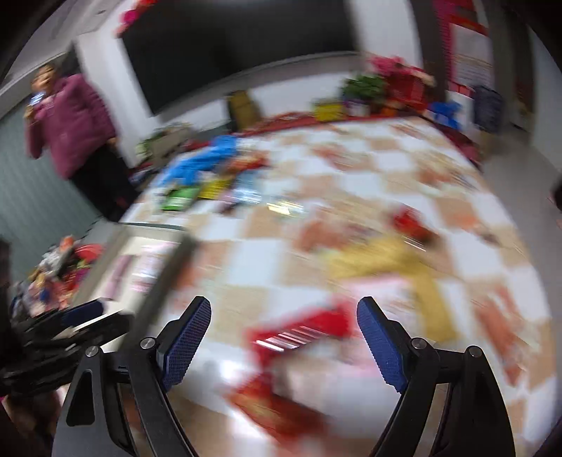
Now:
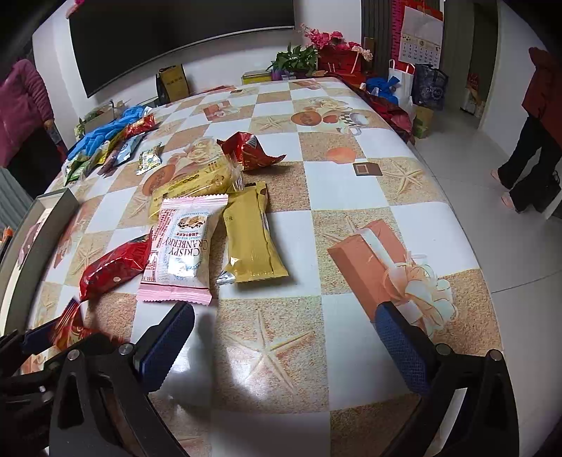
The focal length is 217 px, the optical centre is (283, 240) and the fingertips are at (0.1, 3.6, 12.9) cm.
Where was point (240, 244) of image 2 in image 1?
[431, 316]
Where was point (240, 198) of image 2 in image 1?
[420, 274]
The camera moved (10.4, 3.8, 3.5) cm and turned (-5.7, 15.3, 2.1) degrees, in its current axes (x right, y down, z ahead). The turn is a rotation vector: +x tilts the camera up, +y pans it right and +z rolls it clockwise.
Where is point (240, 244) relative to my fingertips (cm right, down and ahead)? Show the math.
Match in image 1: (431, 316)
Lens distortion: too large to triangulate
Depth ≈ 12.5 cm
Right of the camera = (x - centre x) * depth / focal length = (240 - 283) * 12.5 / 217 = -2.5 cm
Down from the camera = (y - centre y) * depth / focal length = (244 - 240) * 12.5 / 217 = 0.2 cm
From the fingertips = (right, down, depth) - fingertips = (-2.5, 0.2, 12.5) - (0.1, 3.6, 12.9) = (-2.6, -3.4, -0.4) cm
Between the fingers? no
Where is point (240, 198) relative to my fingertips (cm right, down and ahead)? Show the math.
Match in image 1: (420, 274)
Lens distortion: too large to triangulate
Depth ≈ 15.3 cm
Right of the camera ≈ -3.1 cm
Down from the camera ≈ -3.1 cm
From the fingertips = (right, down, depth) - fingertips = (-3.1, -3.1, 15.3) - (0.1, 3.6, 12.9) = (-3.2, -6.7, 2.4) cm
Between the fingers? no
